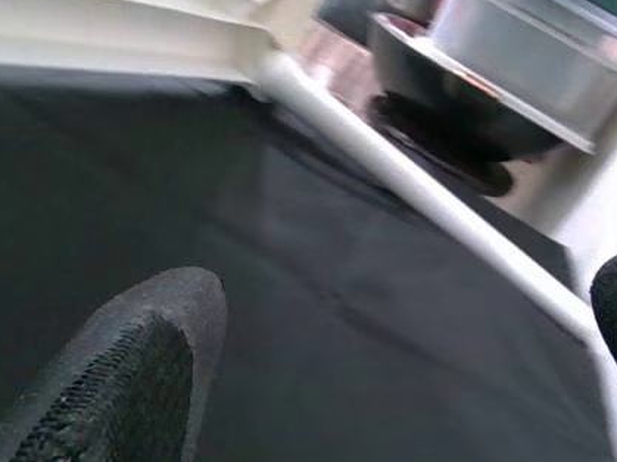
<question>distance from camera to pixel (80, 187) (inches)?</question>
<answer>13.7 inches</answer>
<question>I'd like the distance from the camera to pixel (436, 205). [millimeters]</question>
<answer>510 millimeters</answer>
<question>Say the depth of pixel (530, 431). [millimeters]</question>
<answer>372 millimeters</answer>
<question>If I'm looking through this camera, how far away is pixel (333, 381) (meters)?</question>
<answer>0.320 meters</answer>
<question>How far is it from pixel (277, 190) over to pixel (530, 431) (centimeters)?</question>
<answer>25.8 centimeters</answer>
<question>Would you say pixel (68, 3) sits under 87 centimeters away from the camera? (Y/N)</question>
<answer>Y</answer>
